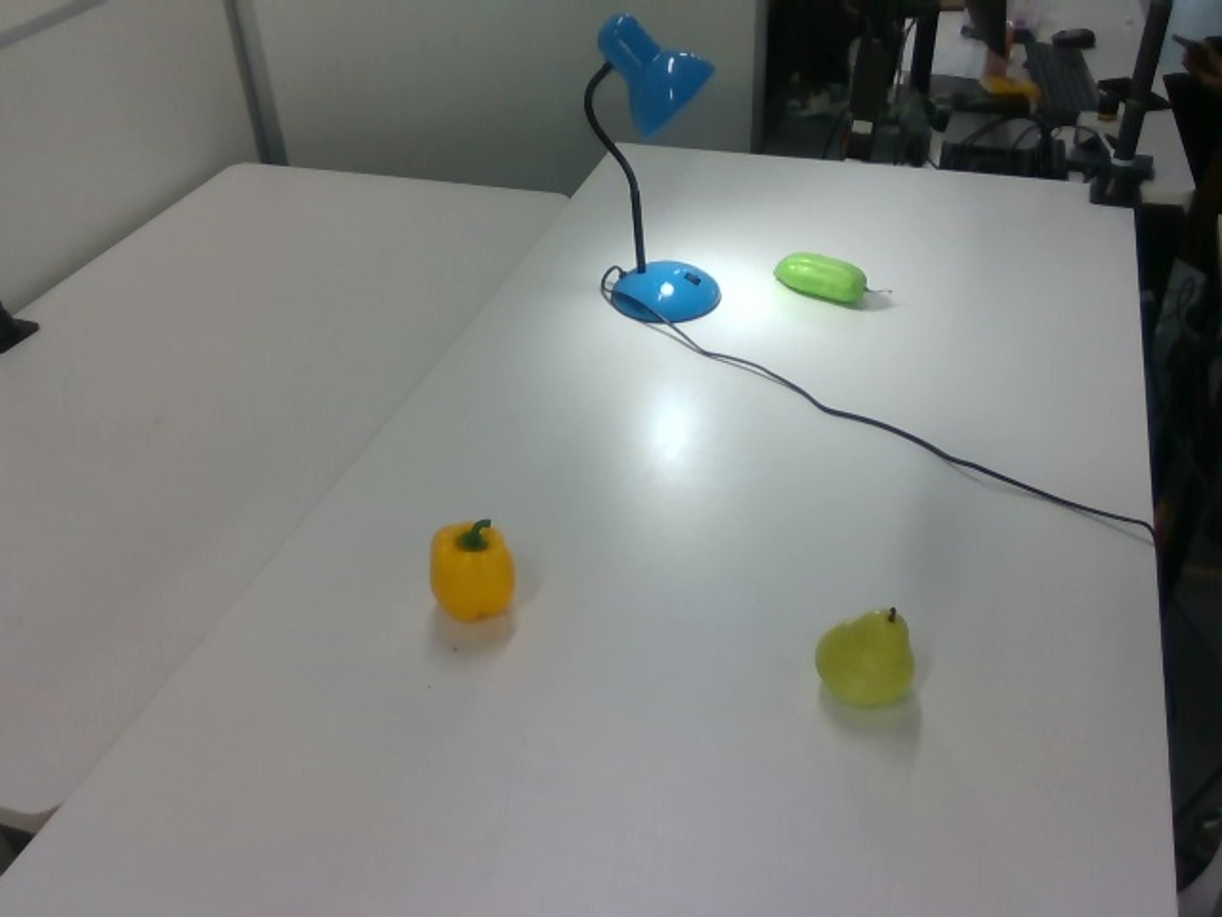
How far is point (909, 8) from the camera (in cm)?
95.1
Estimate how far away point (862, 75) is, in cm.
95.2
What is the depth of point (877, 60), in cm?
94.4
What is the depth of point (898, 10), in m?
0.950
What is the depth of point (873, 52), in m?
0.943
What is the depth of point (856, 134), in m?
0.995
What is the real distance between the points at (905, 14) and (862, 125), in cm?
9.2
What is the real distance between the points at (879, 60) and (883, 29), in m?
0.035
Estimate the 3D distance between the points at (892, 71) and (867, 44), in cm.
4.8
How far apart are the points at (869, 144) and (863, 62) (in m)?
0.078
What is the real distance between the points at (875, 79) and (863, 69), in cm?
1.2
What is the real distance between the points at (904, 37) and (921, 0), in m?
0.052
